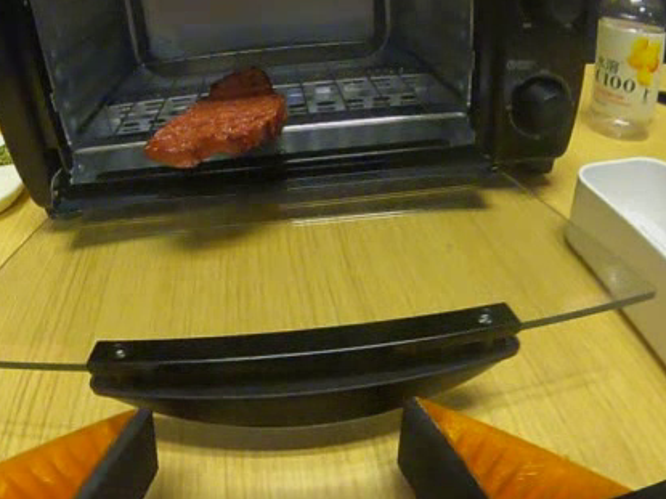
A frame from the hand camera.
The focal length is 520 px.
**Measure the straight-line distance from the door handle seen at [304, 355] to the spot at pixel [58, 4]. Give it in meters.**
Approximately 0.262 m.

**For this image, determine the depth of the electric oven seen at [288, 47]. Give it in meters.**
Approximately 0.413 m.

**In terms of depth, which comes first from the camera: the door handle seen at [304, 355] or the food seen at [219, 124]?**
The door handle.

